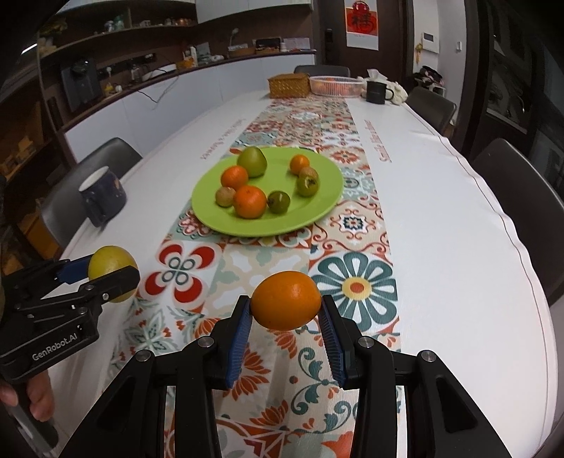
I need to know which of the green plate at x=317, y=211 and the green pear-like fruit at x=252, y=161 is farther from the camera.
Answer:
green pear-like fruit
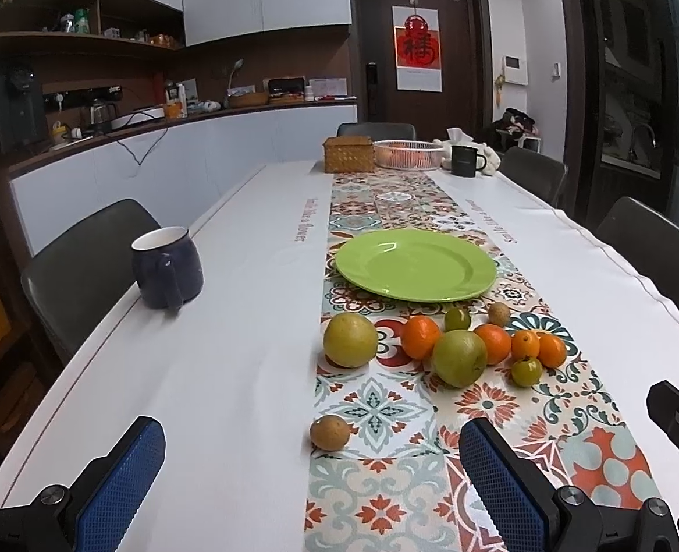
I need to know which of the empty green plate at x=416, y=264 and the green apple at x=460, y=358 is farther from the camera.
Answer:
empty green plate
